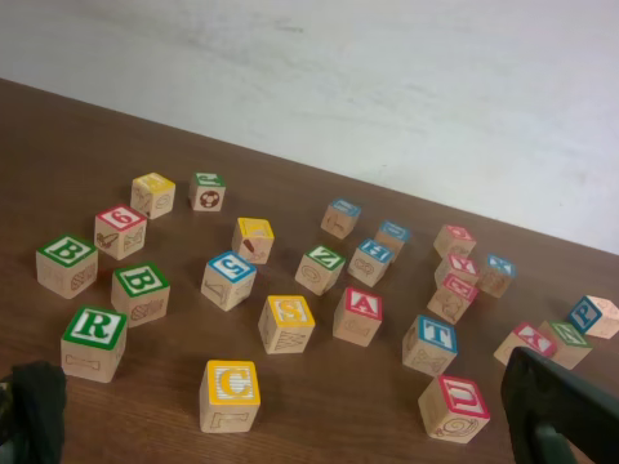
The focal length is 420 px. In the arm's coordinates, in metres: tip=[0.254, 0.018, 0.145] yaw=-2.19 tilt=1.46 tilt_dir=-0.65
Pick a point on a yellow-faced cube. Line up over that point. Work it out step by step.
Yellow-faced cube: pixel (228, 388)
Spot straight below the gripper: below the image
Error right in the image ≈ 0.009 m
Error up in the image ≈ 0.091 m
Image right, in the arm's axes = (cos(yaw), sin(yaw)) = (cos(-2.19), sin(-2.19)) = (-0.580, -0.814)
Image up, in the arm's axes = (-sin(yaw), cos(yaw)) = (0.814, -0.580)
Move = error right × image right + error up × image up = 0.009 × (-0.580, -0.814) + 0.091 × (0.814, -0.580) = (0.069, -0.060) m
New position = tip + move = (0.254, 0.018) + (0.069, -0.060) = (0.323, -0.042) m
Length of the move = √(0.069² + (-0.060)²) = 0.091 m
Lined up to begin with (within 0.02 m)? 0.091 ≥ 0.02, so no
